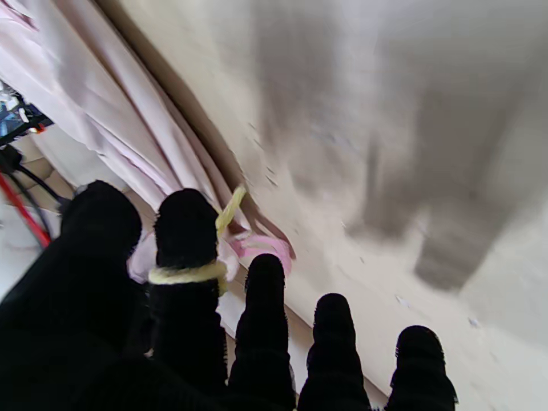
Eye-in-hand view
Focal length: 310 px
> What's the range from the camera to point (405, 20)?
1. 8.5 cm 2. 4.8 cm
1
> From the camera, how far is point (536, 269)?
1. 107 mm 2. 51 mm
1
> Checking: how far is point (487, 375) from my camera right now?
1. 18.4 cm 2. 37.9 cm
1
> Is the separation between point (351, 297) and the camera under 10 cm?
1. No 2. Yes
1
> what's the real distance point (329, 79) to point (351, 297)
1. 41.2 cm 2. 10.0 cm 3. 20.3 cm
3
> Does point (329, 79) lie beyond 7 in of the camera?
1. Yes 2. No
2
